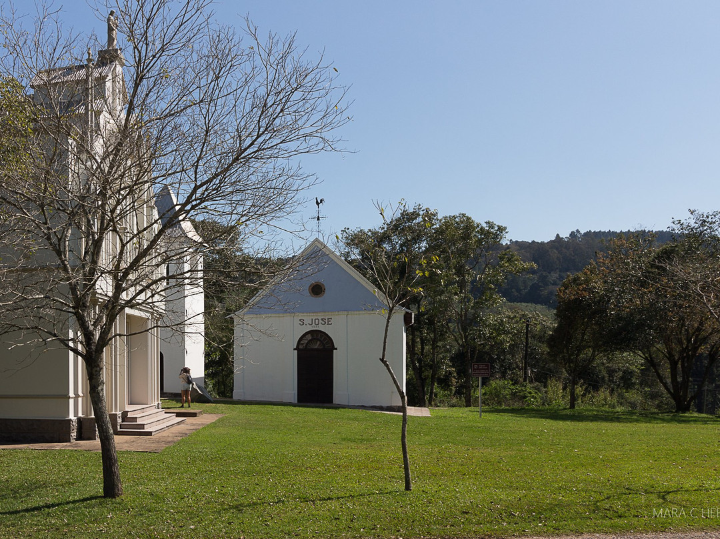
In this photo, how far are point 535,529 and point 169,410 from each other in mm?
15252

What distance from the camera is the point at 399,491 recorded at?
9383mm

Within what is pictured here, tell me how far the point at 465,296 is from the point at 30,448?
89.3ft

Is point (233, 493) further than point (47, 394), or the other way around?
point (47, 394)

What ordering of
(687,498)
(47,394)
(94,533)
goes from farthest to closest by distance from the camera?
1. (47,394)
2. (687,498)
3. (94,533)

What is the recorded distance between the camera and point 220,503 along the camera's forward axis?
8.82 meters

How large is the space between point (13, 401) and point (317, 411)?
36.6 ft

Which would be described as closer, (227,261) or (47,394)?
(227,261)

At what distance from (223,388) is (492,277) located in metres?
18.1

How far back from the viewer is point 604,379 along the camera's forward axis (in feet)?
153

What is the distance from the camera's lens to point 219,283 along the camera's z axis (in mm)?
9727

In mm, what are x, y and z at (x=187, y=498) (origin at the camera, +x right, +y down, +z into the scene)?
(-2434, 3222, 9016)

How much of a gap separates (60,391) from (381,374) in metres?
15.5

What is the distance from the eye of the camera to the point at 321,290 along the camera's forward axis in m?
28.6

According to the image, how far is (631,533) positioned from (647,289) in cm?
1985

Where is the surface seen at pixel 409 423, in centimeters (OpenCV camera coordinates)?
(153, 480, 2002)

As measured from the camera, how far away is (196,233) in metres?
9.75

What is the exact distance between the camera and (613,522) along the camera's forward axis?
8.00 m

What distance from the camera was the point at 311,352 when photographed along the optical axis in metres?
28.7

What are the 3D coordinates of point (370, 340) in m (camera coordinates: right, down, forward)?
(0.45, 3.09, 27.89)

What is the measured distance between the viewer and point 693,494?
30.8 feet

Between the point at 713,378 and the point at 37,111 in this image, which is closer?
the point at 37,111

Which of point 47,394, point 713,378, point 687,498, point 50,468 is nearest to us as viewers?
point 687,498
